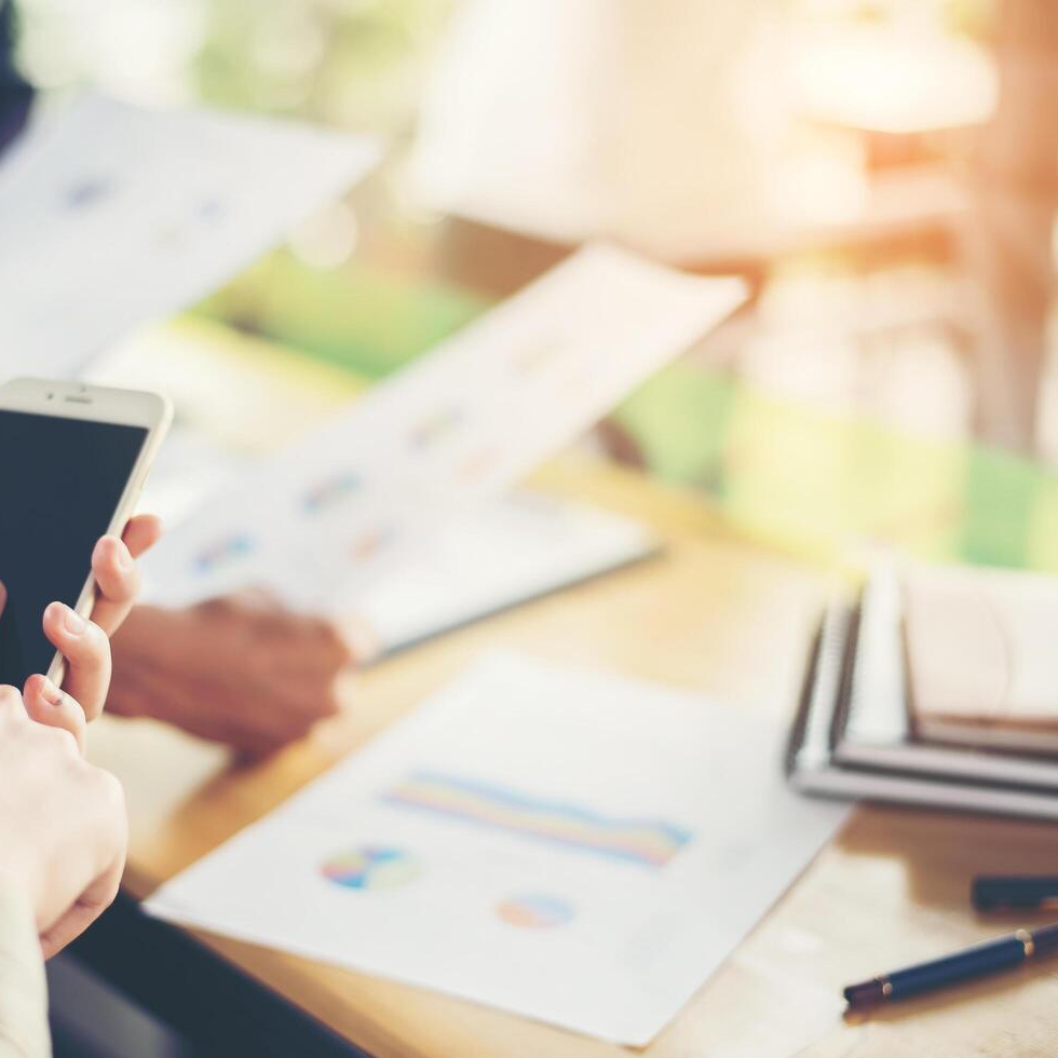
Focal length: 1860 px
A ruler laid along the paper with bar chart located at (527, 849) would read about 28.4 cm.
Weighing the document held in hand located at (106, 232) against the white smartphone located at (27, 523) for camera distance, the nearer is the white smartphone.
